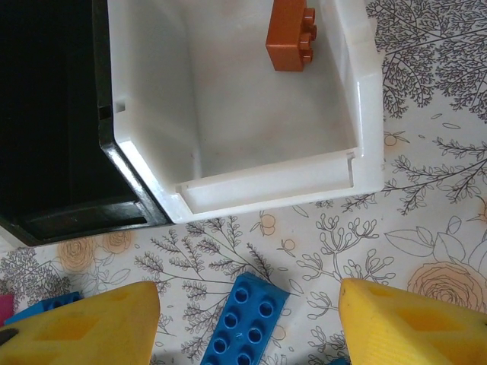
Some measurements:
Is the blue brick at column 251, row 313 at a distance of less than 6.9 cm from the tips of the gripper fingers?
No.
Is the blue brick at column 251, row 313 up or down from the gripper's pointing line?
down
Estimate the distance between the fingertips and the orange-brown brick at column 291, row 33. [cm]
14.6
